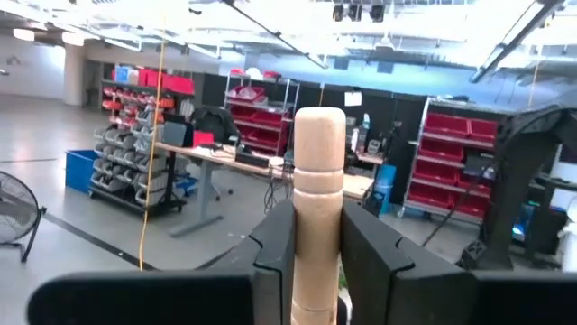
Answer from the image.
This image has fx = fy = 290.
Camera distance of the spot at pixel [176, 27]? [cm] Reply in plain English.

From the viewpoint of this photo, the spot at pixel [176, 27] is 529.8 cm away.

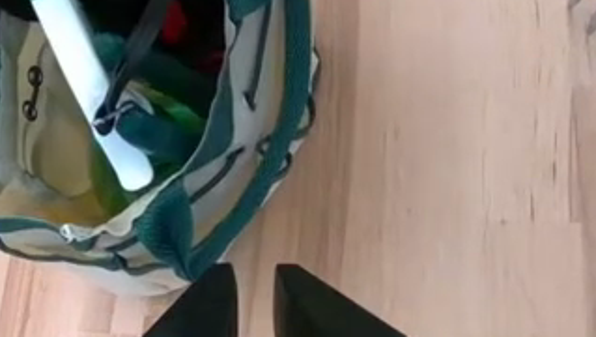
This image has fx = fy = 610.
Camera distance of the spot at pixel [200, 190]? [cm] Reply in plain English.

From the viewpoint of this photo, the spot at pixel [200, 190] is 23.1 cm away.

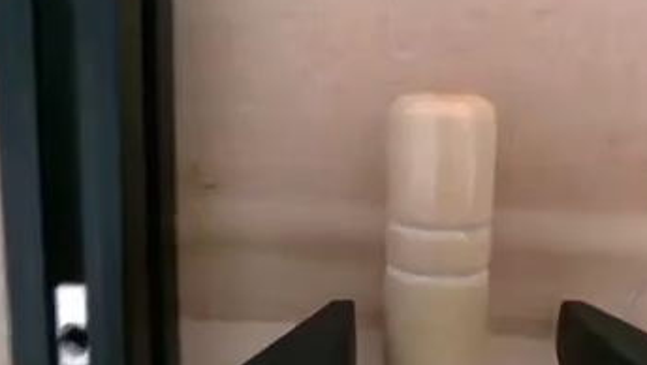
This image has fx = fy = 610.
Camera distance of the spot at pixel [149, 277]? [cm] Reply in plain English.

From the viewpoint of this photo, the spot at pixel [149, 277] is 11.3 cm away.

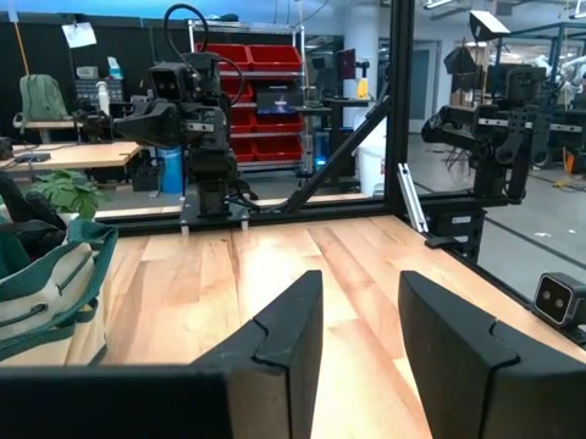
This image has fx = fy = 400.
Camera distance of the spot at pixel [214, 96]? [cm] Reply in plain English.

From the viewpoint of this photo, the spot at pixel [214, 96] is 64.5 cm away.

